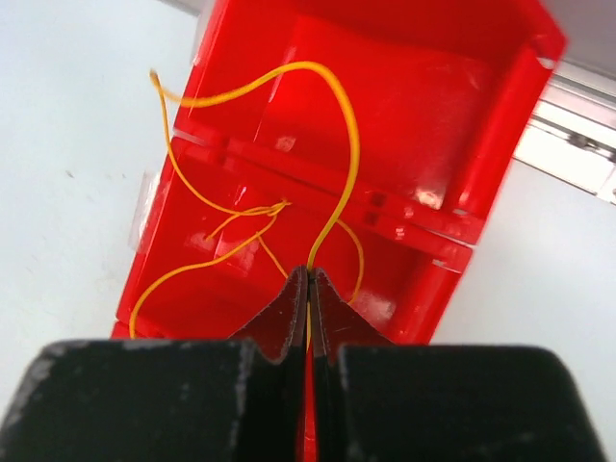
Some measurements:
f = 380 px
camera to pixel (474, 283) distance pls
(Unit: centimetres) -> Approximately 23.9 centimetres.
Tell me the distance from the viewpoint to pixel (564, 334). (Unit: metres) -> Somewhere near 0.225 metres.
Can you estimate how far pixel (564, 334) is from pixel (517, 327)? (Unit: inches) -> The distance is about 1.0 inches.
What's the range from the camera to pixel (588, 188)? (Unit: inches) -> 9.2 inches or so.
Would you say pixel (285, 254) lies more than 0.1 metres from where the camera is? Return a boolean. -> True
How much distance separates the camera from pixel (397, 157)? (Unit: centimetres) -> Its depth is about 25.0 centimetres.
